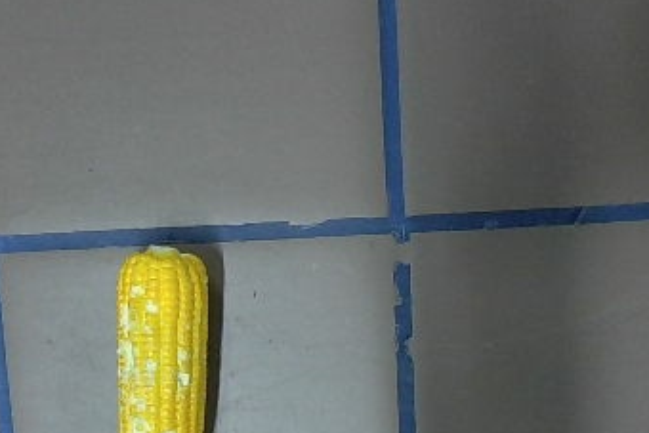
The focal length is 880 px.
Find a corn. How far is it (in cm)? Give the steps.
Pixel: (163, 281)
Edge pixels: (119, 406), (205, 406)
Size in the image = 205 − 119 = 86 px
Real size ≈ 4.6 cm
Depth = focal length × real size / size in the image = 880 × 4.6 / 86 = 47.1 cm
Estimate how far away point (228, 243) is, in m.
0.506
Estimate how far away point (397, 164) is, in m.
0.498
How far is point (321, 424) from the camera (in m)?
0.522
